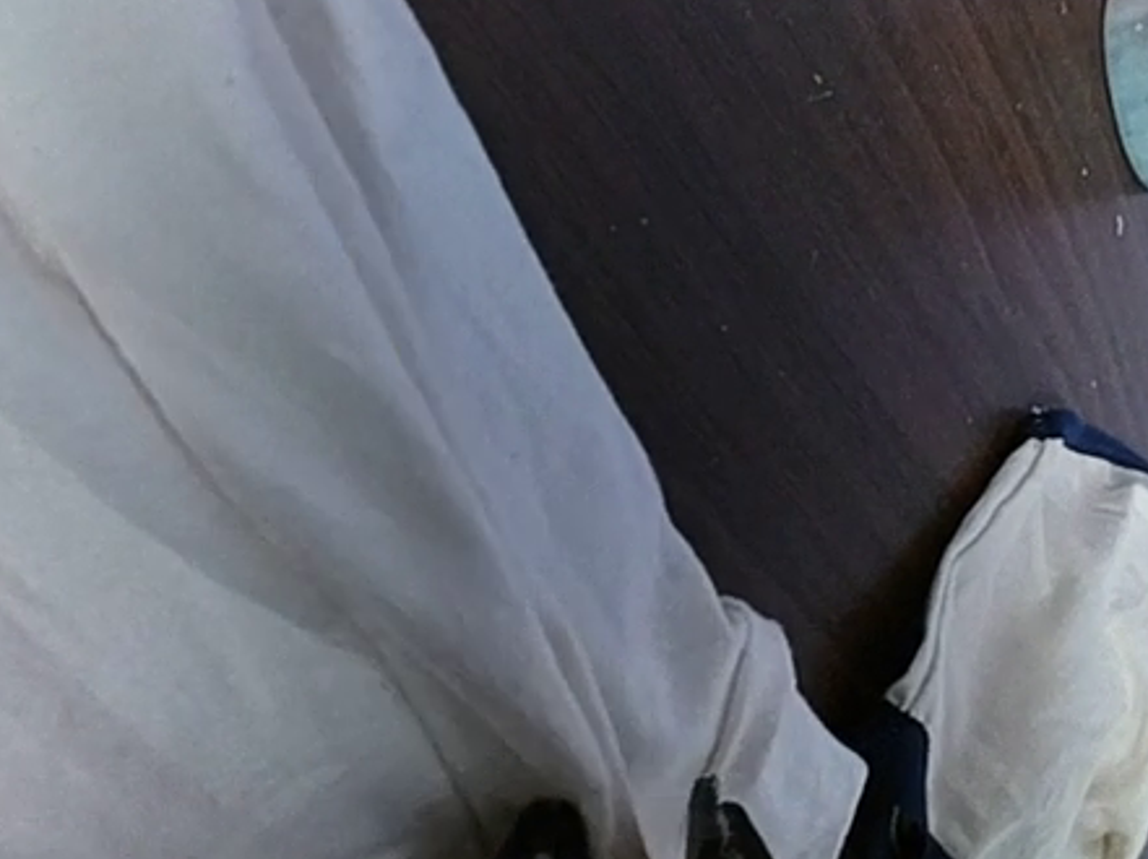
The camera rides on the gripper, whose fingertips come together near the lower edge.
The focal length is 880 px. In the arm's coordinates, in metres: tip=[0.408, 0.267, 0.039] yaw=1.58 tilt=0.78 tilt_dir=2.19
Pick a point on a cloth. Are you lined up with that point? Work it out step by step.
Cloth: pixel (1052, 678)
Spot straight below the gripper: (636, 843)
Error right in the picture ≈ 0.137 m
Error up in the picture ≈ -0.020 m (measured in the arm's xy plane; from this camera angle, the point appears above the landing spot)
Picture right, in the arm's axes = (cos(yaw), sin(yaw)) = (cos(1.58), sin(1.58)) = (-0.009, 1.000)
Picture up, in the arm's axes = (-sin(yaw), cos(yaw)) = (-1.000, -0.009)
Move = error right × picture right + error up × picture up = 0.137 × (-0.009, 1.000) + (-0.020) × (-1.000, -0.009) = (0.019, 0.137) m
Target = tip + move = (0.408, 0.267) + (0.019, 0.137) = (0.427, 0.404) m
Length of the move = √(0.019² + 0.137²) = 0.138 m
Lined up (within 0.02 m)? 0.138 ≥ 0.02, so no
